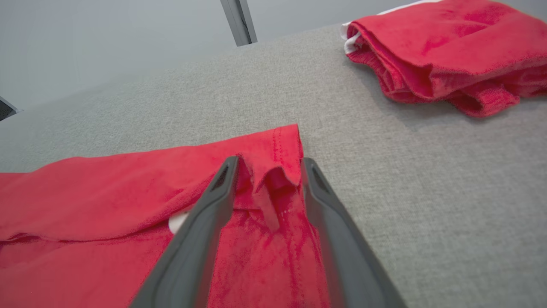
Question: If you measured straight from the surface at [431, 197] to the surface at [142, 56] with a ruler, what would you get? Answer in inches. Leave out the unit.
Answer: 30.5

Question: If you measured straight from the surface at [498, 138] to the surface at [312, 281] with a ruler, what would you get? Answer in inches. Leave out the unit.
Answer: 5.9

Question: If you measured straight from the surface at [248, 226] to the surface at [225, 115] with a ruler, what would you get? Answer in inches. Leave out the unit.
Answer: 4.5

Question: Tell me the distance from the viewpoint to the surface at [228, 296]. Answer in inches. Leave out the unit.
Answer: 4.1

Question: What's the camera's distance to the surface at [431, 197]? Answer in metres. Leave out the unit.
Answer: 0.118

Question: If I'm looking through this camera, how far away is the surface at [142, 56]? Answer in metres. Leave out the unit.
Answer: 0.632

